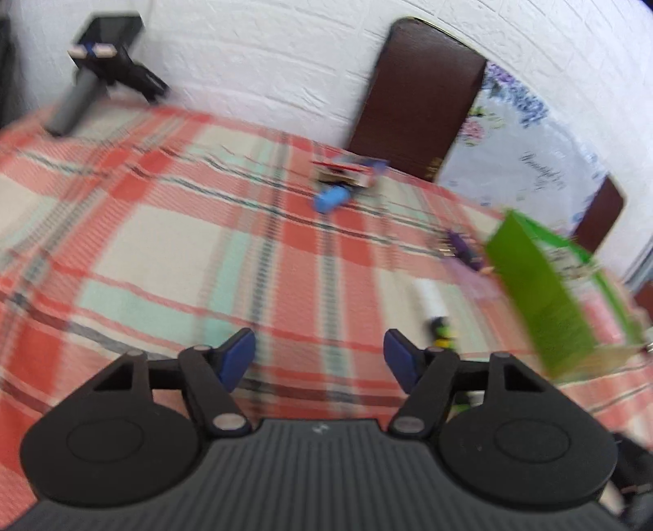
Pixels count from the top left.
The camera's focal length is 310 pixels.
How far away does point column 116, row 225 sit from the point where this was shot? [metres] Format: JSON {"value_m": 0.185}
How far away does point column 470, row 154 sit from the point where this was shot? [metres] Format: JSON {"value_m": 0.470}
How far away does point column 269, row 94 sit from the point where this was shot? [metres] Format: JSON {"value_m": 0.416}
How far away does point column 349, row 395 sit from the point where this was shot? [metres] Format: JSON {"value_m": 0.163}
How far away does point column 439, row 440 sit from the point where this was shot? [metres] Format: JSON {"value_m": 0.054}
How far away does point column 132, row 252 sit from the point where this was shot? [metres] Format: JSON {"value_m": 0.177}
